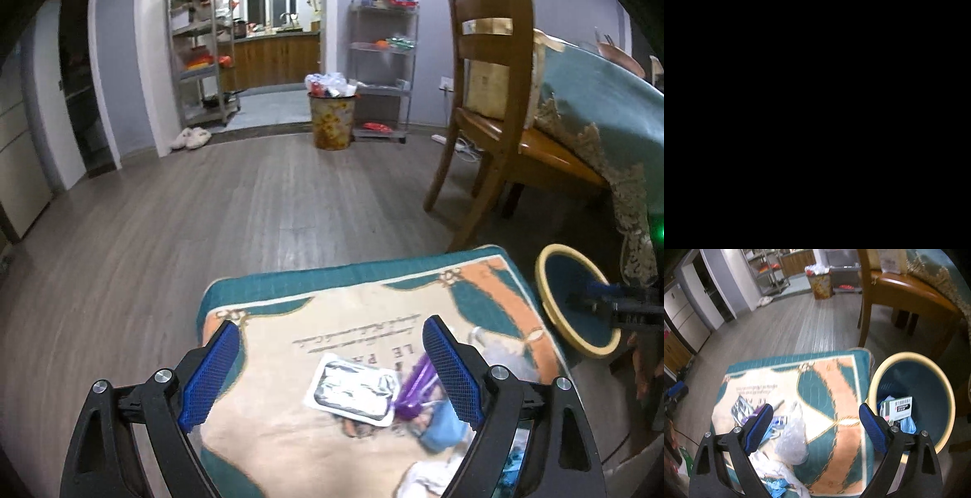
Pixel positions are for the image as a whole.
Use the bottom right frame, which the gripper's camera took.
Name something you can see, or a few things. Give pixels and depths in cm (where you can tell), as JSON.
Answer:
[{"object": "yellow-rimmed blue bin", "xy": [919, 371]}, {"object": "crumpled clear plastic bag", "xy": [792, 438]}, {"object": "white box", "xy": [900, 407], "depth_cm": 30.9}, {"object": "foil packet", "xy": [741, 411], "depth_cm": 27.3}]

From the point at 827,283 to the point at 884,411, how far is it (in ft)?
3.819

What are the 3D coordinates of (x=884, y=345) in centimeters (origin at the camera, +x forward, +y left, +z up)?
(58.6, -39.7, 16.9)

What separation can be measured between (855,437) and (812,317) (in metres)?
0.911

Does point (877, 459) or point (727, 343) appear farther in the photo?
point (727, 343)

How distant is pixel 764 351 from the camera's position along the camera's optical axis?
2.526 feet

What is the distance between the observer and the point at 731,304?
1.300 metres

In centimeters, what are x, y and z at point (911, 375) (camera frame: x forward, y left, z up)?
(26.5, -28.6, -0.3)

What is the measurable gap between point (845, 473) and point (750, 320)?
164.2 cm

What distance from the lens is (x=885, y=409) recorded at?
0.315 metres

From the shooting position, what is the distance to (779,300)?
1.392 m

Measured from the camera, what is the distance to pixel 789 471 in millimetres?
178

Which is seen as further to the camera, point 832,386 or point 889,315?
point 889,315

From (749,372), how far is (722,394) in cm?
14.8

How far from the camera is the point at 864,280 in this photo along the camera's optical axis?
0.708 feet

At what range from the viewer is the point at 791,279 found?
88.75 inches

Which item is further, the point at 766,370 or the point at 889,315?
the point at 889,315

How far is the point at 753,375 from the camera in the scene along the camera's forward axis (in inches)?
13.47
